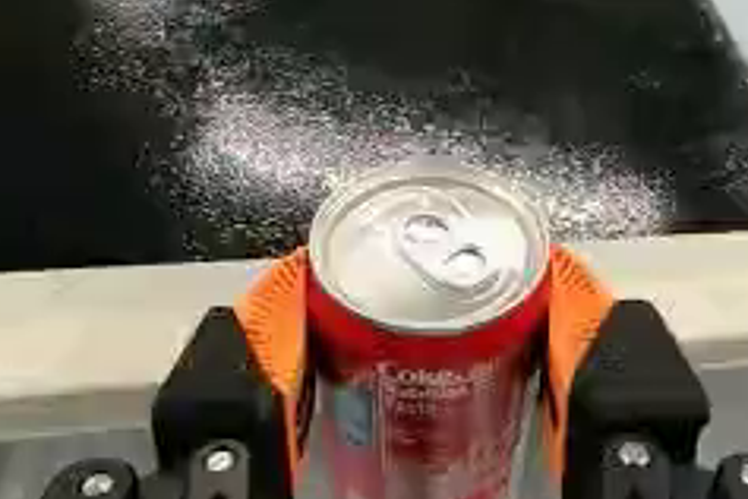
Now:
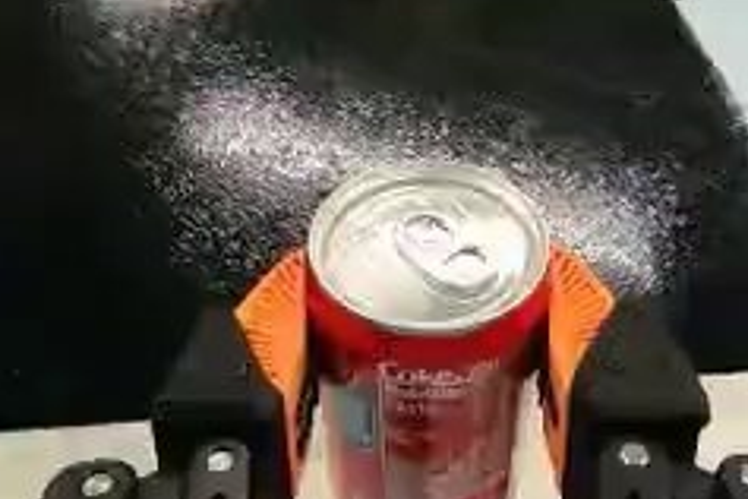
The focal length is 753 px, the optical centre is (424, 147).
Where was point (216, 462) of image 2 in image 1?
on the gripper
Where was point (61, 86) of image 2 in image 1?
out of view
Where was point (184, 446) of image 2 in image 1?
on the gripper
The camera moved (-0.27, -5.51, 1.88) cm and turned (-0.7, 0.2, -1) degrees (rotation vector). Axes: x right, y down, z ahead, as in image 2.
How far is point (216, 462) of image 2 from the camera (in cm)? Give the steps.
Match in image 1: it moves with the camera, so can't triangulate
Estimated depth ≈ 12.2 cm
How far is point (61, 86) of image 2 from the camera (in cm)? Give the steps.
Match in image 1: out of view, so can't triangulate
Estimated depth ≈ 37.1 cm
